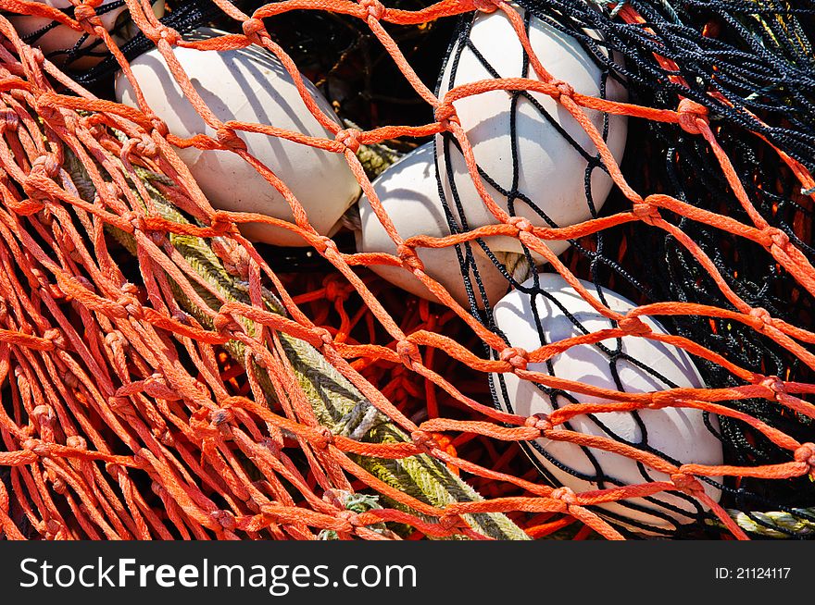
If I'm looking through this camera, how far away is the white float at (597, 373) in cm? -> About 74.0 centimetres.
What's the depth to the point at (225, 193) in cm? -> Looks like 80.0 centimetres.
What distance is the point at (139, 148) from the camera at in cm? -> About 77.6 centimetres.
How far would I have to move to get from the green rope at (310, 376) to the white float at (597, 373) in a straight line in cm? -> 16.7 centimetres
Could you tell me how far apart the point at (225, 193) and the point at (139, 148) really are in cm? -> About 5.8 centimetres.
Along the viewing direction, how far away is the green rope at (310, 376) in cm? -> The depth is 77.5 centimetres.
